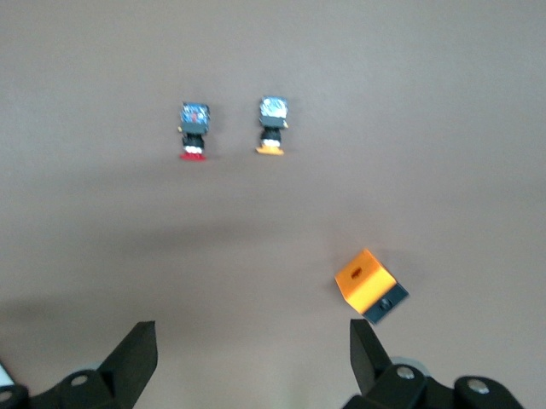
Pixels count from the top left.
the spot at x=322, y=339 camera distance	57.4 centimeters
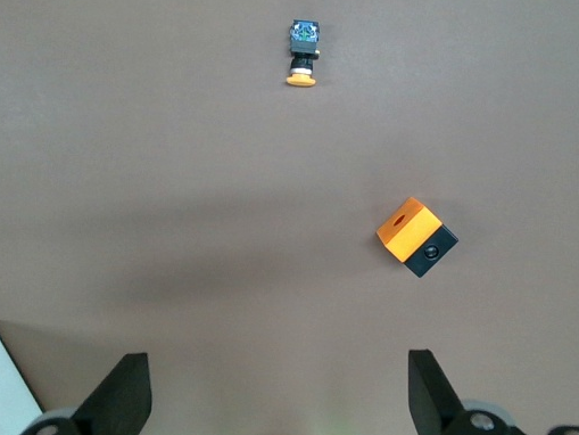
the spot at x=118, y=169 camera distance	62.3 centimeters
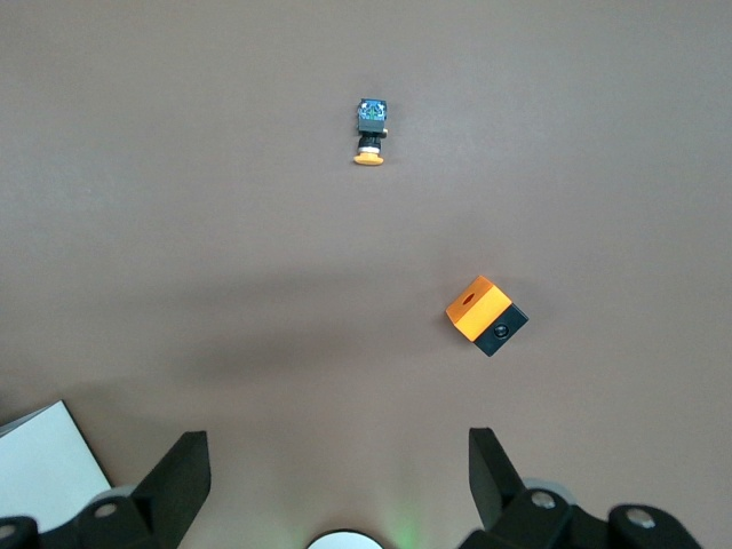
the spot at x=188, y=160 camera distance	59.7 centimeters
